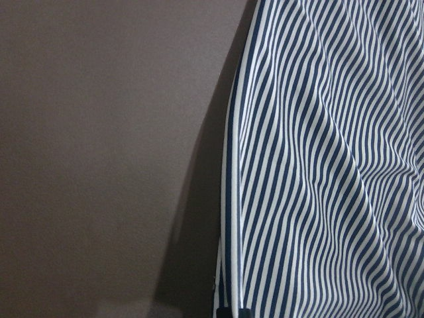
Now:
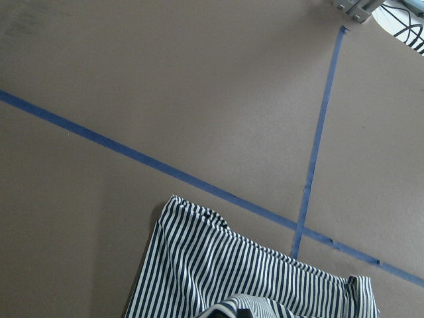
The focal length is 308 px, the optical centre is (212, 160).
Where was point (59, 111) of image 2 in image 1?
out of view
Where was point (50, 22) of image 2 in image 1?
out of view
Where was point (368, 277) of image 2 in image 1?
out of view
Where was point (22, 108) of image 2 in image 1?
out of view
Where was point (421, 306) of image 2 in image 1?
out of view
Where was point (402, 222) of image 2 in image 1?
out of view
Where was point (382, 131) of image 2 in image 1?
out of view
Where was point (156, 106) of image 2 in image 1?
out of view
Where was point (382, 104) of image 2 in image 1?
out of view
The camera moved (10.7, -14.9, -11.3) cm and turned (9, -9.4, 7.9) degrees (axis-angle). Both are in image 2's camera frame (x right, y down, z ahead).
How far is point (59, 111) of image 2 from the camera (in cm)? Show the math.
Same point in image 1: out of view, so can't triangulate
Depth ≈ 32.3 cm
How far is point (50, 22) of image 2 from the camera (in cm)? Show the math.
Same point in image 1: out of view, so can't triangulate
Depth ≈ 34.5 cm
